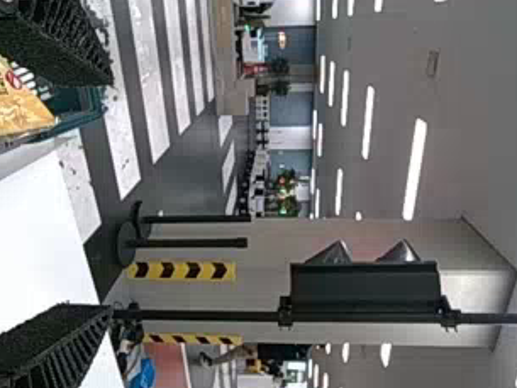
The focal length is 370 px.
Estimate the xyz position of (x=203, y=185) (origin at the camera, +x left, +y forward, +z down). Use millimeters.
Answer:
(798, 5389, -124)

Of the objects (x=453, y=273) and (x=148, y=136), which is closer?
(x=453, y=273)

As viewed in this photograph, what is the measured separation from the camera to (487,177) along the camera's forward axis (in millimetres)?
2820

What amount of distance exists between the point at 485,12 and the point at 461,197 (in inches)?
57.99

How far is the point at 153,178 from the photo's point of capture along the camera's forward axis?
3245 mm

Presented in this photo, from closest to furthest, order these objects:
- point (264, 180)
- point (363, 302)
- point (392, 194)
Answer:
point (363, 302) < point (392, 194) < point (264, 180)

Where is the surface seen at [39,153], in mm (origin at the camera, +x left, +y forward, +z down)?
(318, 524, -59)

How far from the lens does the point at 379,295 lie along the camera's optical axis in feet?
5.815

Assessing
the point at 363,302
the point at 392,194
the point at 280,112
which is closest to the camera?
the point at 363,302

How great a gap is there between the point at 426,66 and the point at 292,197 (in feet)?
23.179

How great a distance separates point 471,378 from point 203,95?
458.4cm

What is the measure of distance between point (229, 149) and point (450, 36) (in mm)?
5327

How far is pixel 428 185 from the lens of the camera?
12.865ft

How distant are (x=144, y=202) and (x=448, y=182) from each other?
275.2 centimetres

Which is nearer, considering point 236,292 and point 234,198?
point 236,292

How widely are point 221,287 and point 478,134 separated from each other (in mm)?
2344

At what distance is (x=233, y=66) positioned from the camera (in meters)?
7.227

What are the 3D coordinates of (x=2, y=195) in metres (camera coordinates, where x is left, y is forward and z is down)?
(0.341, 0.479, 0.002)

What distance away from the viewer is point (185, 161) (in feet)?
14.314

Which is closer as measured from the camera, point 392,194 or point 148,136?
point 148,136

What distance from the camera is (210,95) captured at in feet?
19.369

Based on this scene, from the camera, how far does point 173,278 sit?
2620 mm

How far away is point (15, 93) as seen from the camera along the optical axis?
28.8cm
